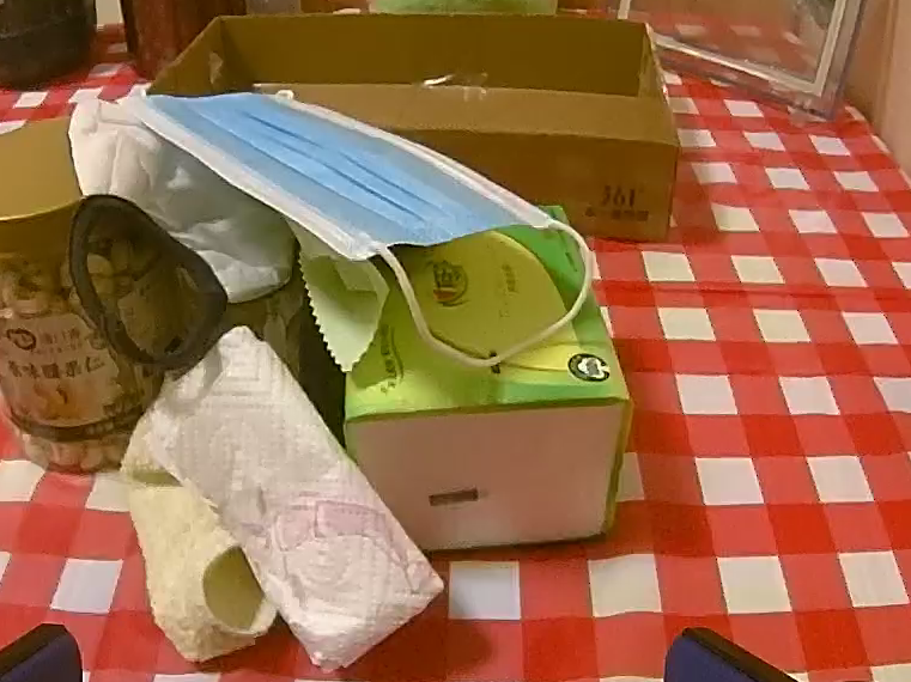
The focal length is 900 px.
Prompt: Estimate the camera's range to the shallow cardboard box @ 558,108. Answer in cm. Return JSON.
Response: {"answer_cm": 63.3}

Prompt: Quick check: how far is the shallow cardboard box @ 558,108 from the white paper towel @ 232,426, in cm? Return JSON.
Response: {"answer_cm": 43.6}

